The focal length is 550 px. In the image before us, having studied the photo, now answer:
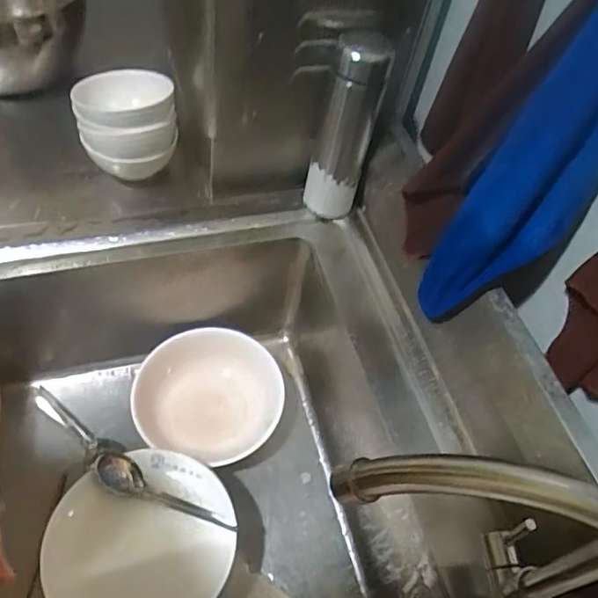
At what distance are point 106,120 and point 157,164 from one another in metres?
0.084

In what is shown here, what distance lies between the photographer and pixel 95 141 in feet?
2.144

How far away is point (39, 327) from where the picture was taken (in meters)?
0.706

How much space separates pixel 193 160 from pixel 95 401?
35.5cm

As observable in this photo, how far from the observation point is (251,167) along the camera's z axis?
0.717 m

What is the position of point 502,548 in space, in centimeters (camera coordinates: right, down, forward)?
(15.4, 18.9, 41.6)

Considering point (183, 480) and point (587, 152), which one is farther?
point (183, 480)

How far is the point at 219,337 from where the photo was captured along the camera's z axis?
2.552 ft

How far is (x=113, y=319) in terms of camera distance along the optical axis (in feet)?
2.401

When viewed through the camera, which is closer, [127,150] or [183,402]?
[127,150]

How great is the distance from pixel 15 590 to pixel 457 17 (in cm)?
79.8

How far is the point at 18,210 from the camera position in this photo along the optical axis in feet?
2.321

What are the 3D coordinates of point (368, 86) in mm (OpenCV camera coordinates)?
(71, -218, 565)

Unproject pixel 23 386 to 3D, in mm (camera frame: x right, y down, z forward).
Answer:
(-377, 120, 751)

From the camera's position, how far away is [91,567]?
57.2cm

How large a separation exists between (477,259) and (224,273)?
34.0 cm

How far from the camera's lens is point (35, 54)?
80.5cm

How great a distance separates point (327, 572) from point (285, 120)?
0.549m

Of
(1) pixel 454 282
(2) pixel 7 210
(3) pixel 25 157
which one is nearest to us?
(1) pixel 454 282

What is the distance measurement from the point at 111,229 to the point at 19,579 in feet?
1.354

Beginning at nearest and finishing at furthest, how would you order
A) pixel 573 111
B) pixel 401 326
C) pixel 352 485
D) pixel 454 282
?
pixel 352 485, pixel 573 111, pixel 454 282, pixel 401 326

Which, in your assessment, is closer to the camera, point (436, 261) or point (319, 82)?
point (436, 261)

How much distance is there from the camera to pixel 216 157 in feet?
2.274
